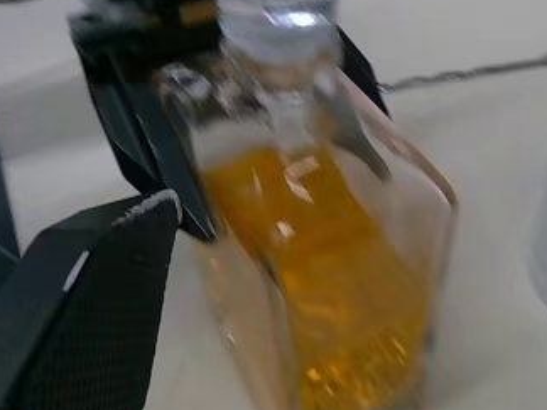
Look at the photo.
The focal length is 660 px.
In camera coordinates, the long spoon at pixel [476, 70] has a depth of 14.2 in.
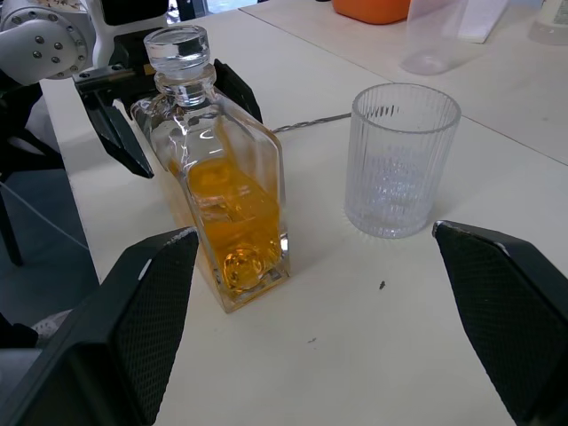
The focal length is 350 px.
In camera coordinates, pixel [330, 43] has a depth of 21.6 in.
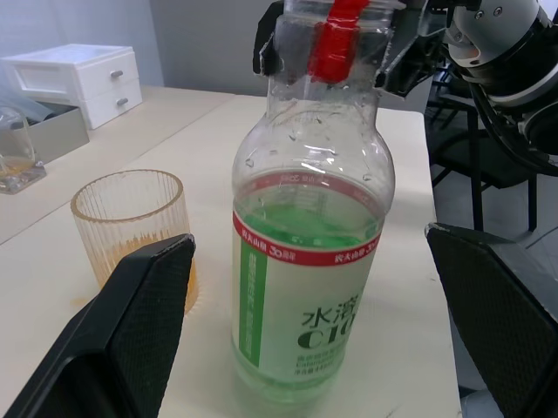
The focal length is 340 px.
In camera coordinates, pixel [501, 56] has a depth of 9.2 in.
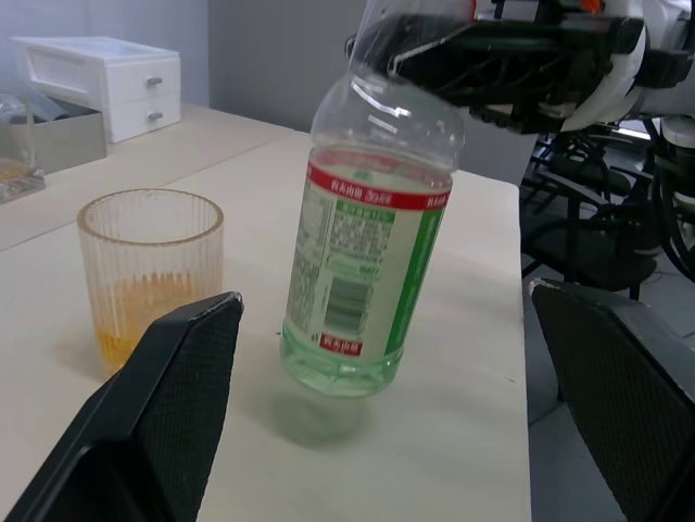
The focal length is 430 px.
In camera coordinates, pixel [180, 264] has a depth of 8.1 in.
